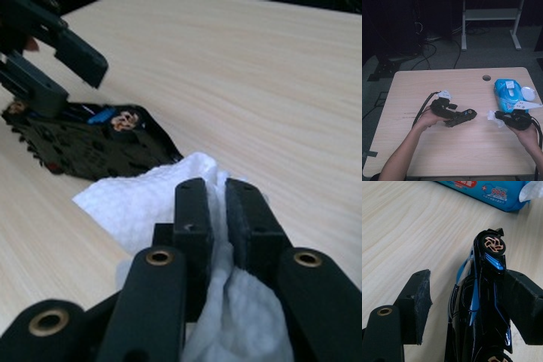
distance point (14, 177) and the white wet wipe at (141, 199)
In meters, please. Roughly 0.222 meters
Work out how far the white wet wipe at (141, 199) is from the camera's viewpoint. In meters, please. Roughly 0.100 meters
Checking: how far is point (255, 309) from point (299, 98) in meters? Roughly 0.268 meters
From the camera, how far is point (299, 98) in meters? Roughly 0.297 meters
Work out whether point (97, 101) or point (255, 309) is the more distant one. Point (97, 101)
